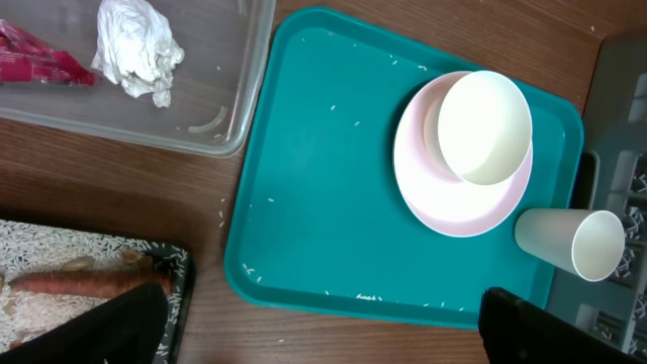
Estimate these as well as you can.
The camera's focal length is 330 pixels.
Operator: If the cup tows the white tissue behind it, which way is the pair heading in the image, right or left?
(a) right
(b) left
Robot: a
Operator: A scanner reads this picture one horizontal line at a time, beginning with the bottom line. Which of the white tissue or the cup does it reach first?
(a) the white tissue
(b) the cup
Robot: b
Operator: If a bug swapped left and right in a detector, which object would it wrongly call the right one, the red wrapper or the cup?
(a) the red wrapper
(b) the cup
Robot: a
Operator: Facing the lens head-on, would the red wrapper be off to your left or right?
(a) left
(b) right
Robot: b
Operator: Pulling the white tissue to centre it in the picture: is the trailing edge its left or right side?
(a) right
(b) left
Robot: b
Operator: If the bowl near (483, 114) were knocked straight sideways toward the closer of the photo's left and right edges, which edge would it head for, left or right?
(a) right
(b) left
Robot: a
